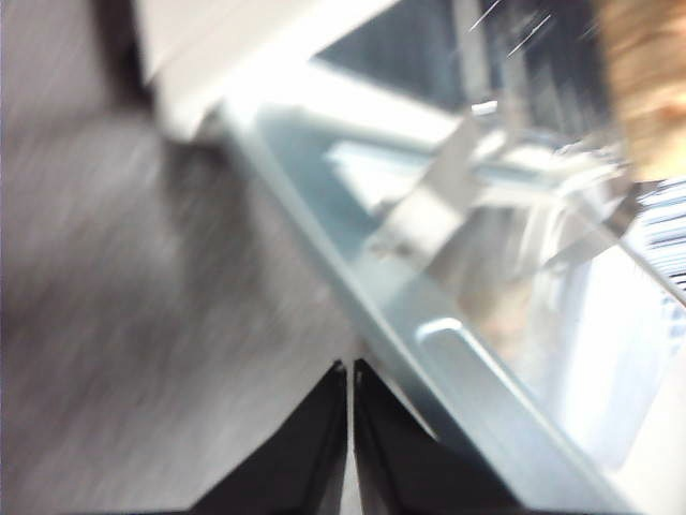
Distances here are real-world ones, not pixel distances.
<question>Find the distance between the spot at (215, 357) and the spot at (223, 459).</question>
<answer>32 millimeters</answer>
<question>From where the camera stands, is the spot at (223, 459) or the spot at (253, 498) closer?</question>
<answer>the spot at (253, 498)</answer>
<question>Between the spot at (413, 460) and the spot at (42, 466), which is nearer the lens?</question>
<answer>the spot at (413, 460)</answer>
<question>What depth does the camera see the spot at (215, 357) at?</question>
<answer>160 millimeters</answer>
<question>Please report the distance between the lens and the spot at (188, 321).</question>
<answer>155 millimeters</answer>
